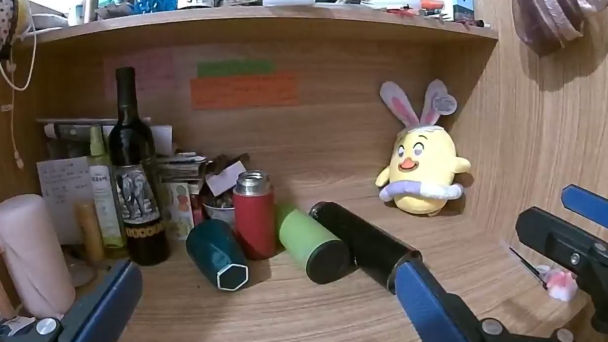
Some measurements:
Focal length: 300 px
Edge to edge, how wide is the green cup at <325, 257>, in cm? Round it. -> Around 6 centimeters
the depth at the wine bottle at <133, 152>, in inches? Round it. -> Around 15 inches
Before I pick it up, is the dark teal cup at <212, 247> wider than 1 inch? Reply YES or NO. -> YES
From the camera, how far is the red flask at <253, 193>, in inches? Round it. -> Around 17 inches
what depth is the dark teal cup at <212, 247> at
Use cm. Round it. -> Around 38 centimeters
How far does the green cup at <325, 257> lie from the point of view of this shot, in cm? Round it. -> Around 37 centimeters
